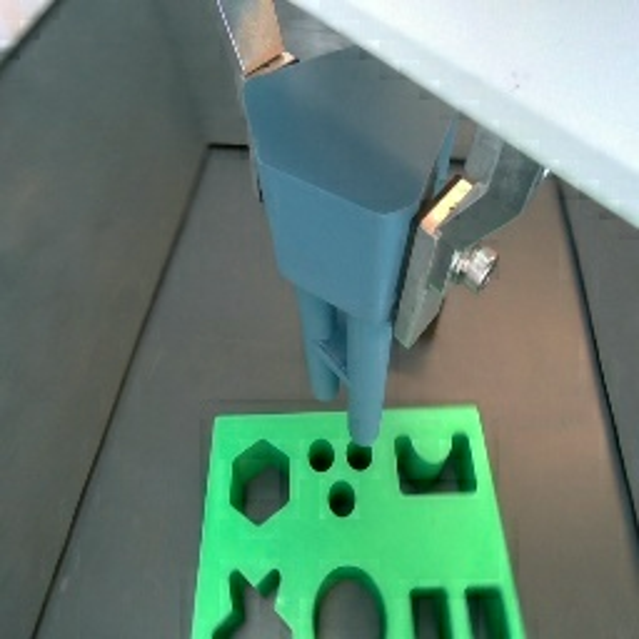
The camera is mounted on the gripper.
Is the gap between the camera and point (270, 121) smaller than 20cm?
Yep
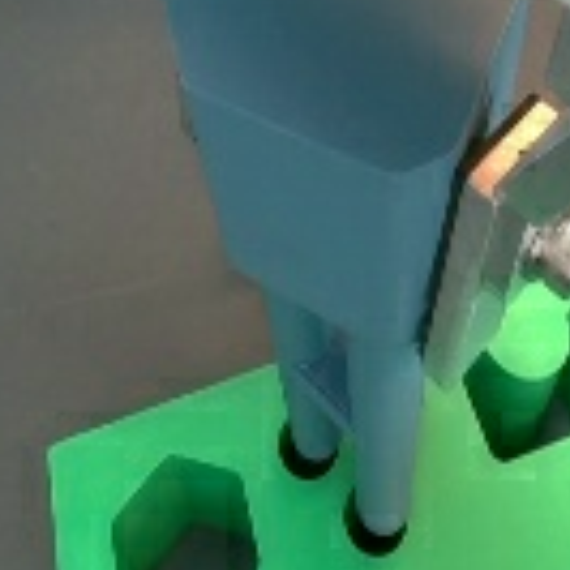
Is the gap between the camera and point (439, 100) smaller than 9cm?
Nope
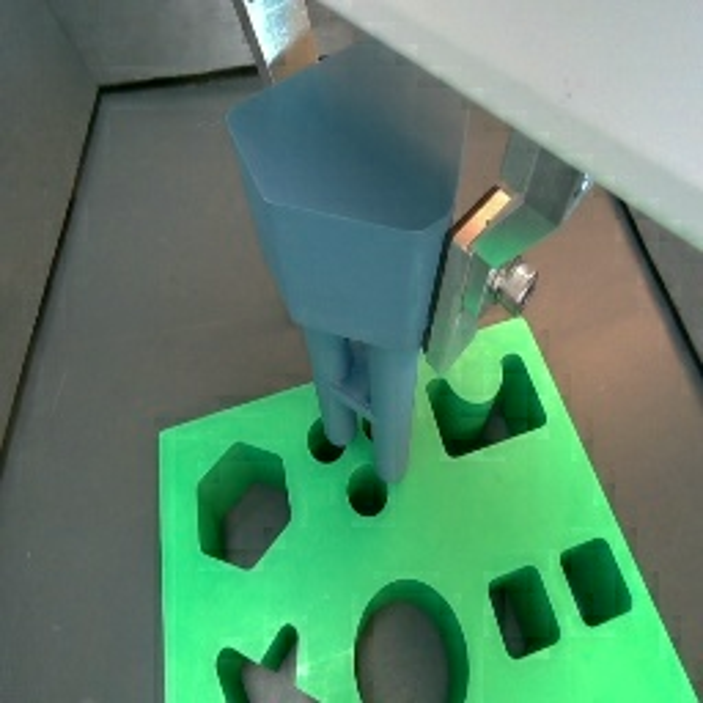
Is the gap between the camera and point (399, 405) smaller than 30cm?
Yep
